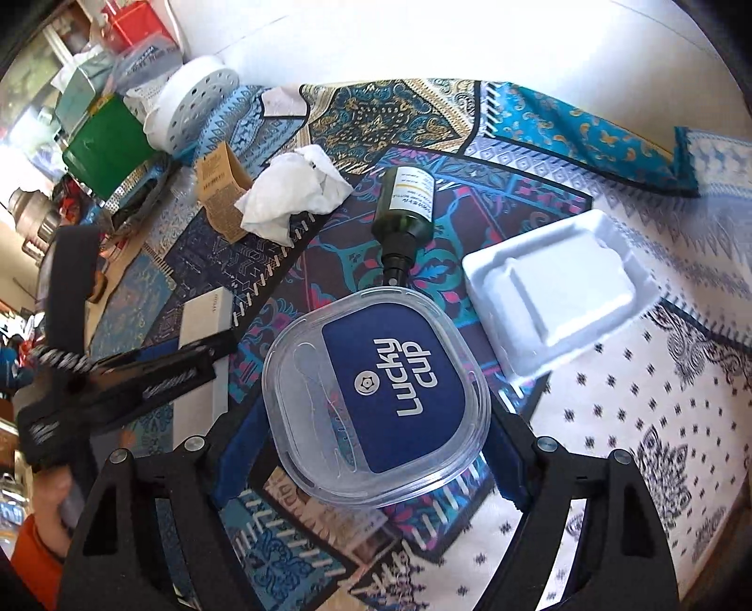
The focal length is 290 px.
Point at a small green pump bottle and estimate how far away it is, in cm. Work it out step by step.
Location: (403, 223)
Endpoints: (373, 225), (433, 226)
Size in the image = sqrt((433 - 373)^2 + (226 - 225)^2) = 60 px
Real size: about 3.7 cm
Distance from the camera = focal length * real size / size in the image = 290 * 3.7 / 60 = 17.9 cm
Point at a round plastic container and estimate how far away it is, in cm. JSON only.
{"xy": [377, 399], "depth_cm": 8.9}
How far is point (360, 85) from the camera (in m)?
0.259
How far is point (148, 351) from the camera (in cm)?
17.2
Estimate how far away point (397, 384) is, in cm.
8.9
